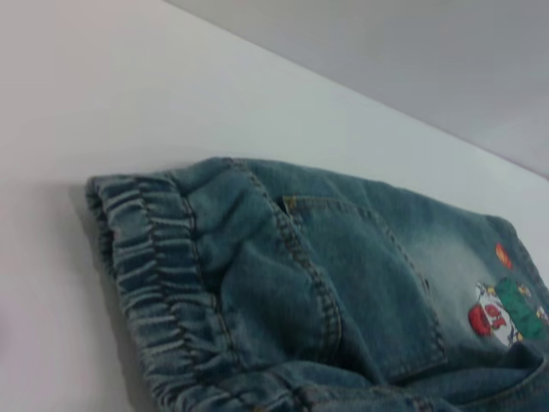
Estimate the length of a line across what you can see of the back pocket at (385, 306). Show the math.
Real size ≈ 12.8 cm
Endpoints: (335, 199), (416, 373)
Apparent size = √((416 − 335)² + (373 − 199)²) = 192 px
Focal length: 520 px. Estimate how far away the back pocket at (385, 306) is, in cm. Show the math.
Depth = focal length × real size / apparent size = 520 × 12.8 / 192 = 34.7 cm
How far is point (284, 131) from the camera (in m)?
0.399
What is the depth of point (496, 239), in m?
0.555
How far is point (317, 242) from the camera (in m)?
0.339
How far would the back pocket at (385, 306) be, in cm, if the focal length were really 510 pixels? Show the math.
Depth = focal length × real size / apparent size = 510 × 12.8 / 192 = 34.0 cm
